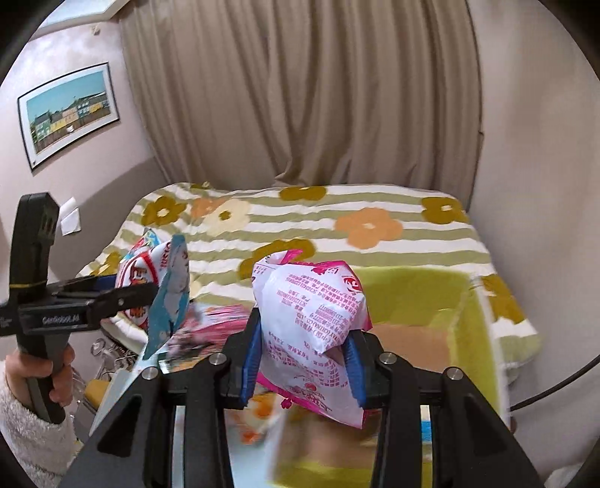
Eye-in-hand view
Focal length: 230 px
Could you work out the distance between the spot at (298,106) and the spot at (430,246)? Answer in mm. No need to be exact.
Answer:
958
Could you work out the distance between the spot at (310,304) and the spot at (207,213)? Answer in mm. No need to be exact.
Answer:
1242
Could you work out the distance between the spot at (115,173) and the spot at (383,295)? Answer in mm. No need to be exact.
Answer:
1635
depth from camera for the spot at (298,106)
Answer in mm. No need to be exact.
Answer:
1049
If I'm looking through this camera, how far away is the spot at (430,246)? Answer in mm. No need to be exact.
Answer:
745
